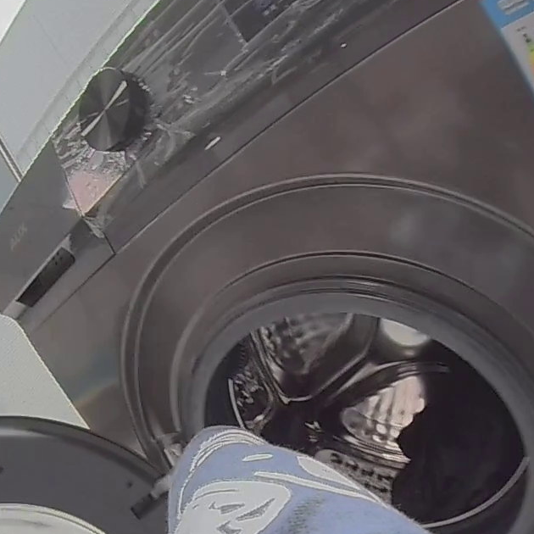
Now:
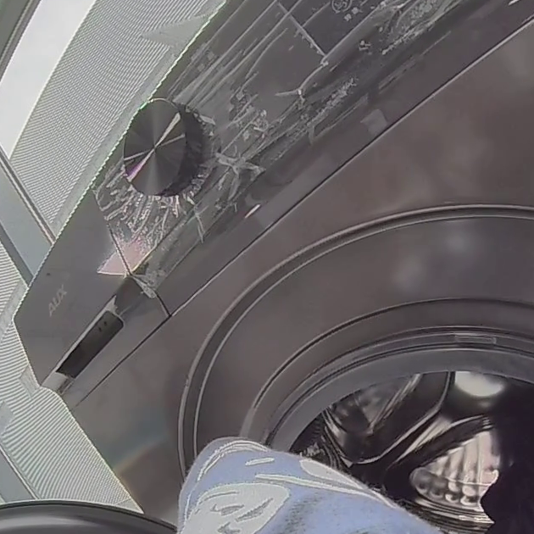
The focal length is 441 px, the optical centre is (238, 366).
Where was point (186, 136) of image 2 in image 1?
[131, 102]
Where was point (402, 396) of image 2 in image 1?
[333, 339]
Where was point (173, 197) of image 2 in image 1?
[119, 153]
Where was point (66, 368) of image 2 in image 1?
[25, 298]
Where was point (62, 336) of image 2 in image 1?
[21, 269]
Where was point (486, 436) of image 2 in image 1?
[410, 382]
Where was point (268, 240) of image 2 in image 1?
[196, 194]
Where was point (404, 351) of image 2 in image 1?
[308, 293]
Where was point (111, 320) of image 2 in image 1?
[65, 256]
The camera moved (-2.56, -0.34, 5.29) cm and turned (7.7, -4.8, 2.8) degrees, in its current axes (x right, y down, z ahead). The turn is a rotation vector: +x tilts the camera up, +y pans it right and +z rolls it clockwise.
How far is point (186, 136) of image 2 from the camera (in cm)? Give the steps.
Same point in image 1: (131, 102)
Lens distortion: too large to triangulate
Depth ≈ 23.6 cm
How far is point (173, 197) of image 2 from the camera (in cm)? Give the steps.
Same point in image 1: (119, 153)
Lens distortion: too large to triangulate
Depth ≈ 26.2 cm
